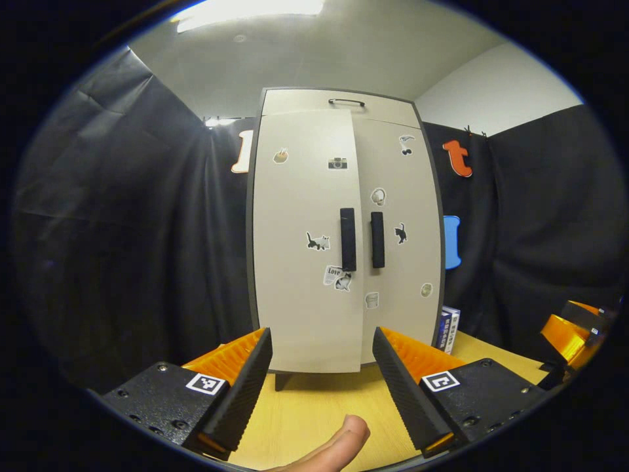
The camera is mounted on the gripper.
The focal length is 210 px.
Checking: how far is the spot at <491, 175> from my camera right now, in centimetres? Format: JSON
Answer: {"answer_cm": 87.1}
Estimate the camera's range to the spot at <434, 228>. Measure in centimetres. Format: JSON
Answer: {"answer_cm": 50.7}
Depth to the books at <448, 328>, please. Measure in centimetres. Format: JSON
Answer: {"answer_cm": 48.1}
